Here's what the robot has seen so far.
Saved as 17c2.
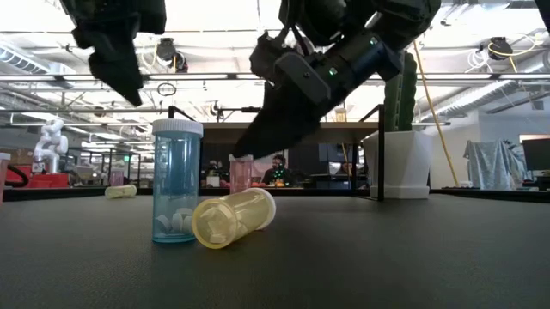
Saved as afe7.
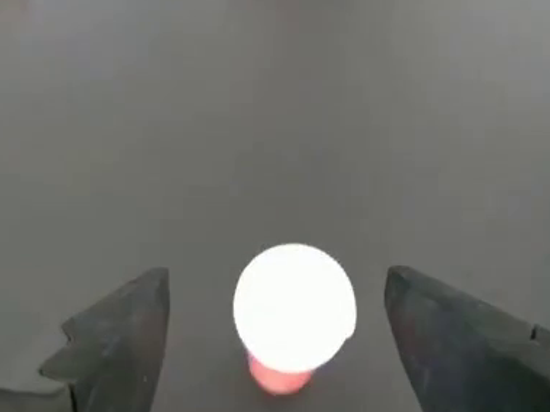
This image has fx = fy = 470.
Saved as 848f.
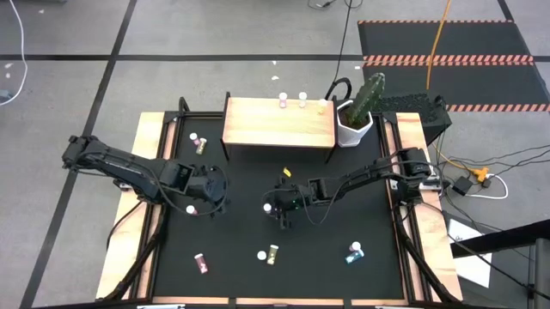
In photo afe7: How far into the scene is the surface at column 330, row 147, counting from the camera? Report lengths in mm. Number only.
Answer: 208
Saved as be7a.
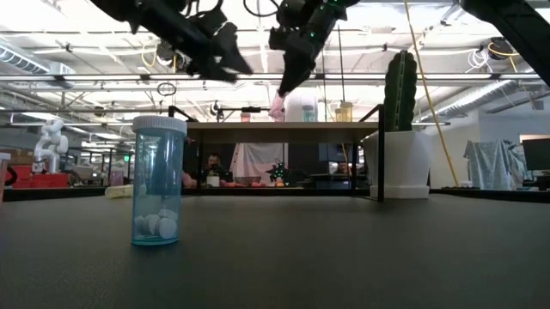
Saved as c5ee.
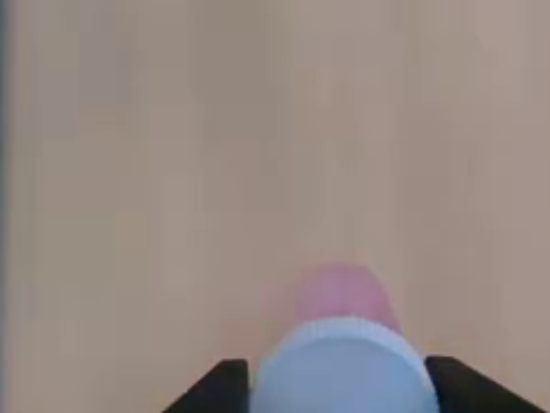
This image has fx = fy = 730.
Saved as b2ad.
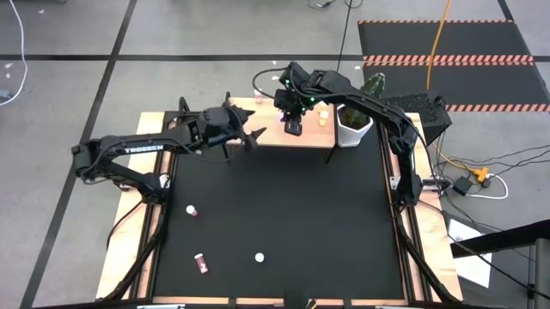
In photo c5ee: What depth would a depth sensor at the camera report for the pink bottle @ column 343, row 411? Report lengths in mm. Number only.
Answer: 99
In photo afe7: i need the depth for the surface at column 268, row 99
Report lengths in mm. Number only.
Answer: 220
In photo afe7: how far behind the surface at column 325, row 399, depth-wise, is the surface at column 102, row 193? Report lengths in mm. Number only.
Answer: 35
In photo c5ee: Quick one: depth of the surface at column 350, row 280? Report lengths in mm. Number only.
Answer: 188
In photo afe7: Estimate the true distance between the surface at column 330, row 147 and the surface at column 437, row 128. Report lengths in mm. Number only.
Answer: 49
